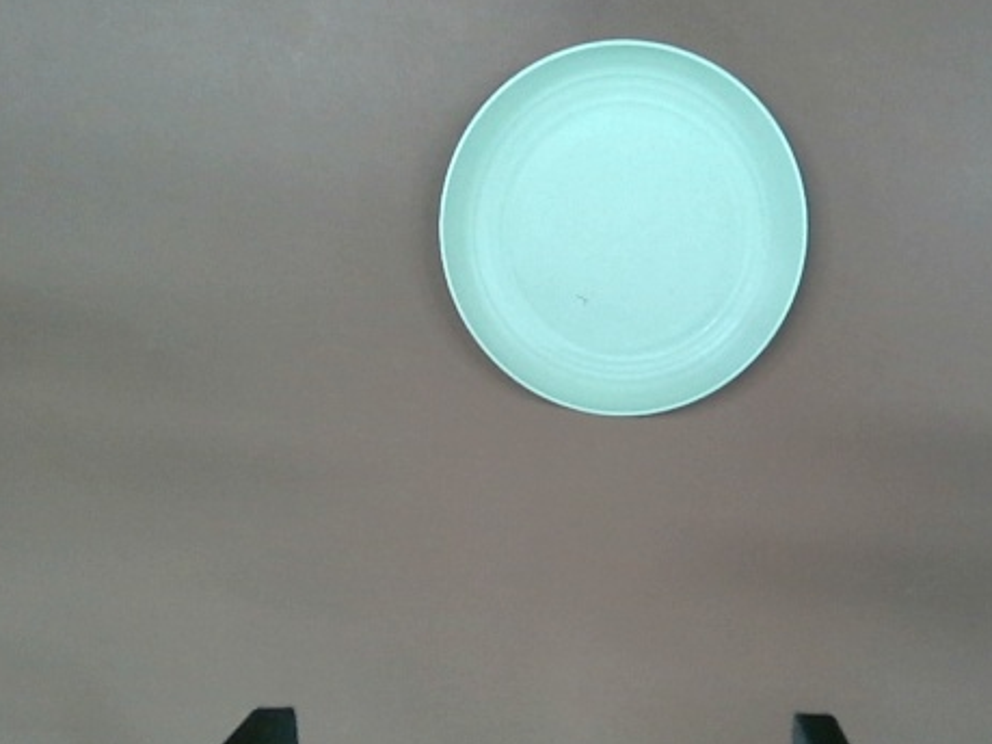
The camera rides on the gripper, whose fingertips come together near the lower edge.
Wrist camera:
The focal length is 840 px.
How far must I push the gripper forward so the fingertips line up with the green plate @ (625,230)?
Around 38.6 cm.
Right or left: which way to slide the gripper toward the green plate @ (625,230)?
Right.
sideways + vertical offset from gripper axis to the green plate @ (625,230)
Right by 2.5 cm, up by 14.1 cm.
